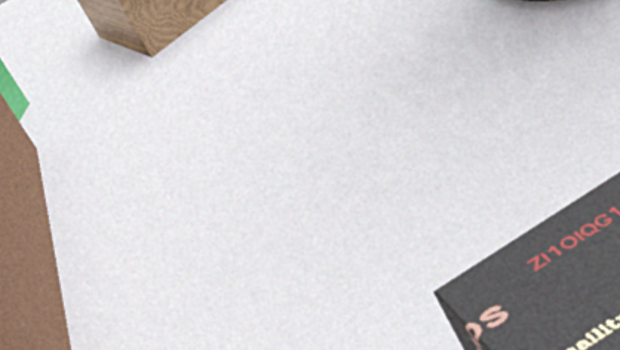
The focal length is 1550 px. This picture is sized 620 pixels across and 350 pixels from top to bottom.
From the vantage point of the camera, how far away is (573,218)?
0.44 m

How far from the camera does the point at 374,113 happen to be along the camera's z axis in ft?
1.98

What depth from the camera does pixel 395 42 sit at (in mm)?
642

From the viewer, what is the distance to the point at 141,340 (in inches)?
21.61

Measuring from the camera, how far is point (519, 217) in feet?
1.67
